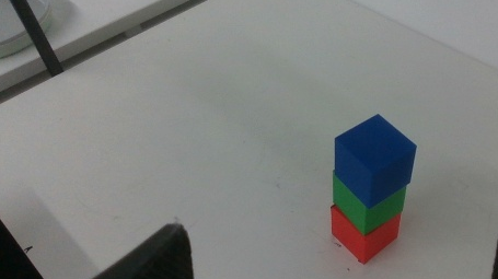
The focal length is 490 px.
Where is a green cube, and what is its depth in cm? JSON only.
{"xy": [367, 218], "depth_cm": 44.6}
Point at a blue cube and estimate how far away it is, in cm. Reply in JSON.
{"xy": [374, 151], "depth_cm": 41.5}
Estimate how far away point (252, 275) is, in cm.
49.2
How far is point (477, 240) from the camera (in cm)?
52.1
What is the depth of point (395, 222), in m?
0.49
